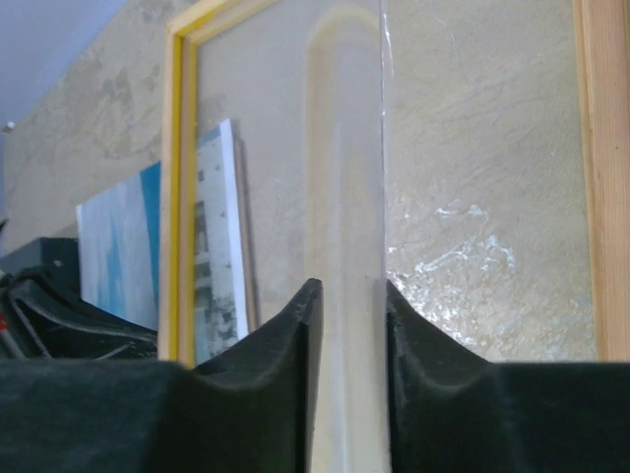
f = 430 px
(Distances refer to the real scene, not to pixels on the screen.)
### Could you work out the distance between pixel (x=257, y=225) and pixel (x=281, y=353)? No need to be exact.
25 centimetres

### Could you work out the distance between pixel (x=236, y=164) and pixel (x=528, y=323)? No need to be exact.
24 centimetres

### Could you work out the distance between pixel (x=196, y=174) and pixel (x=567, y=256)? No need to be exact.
30 centimetres

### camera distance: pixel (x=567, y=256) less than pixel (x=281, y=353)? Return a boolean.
false

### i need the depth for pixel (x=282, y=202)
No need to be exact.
31 centimetres

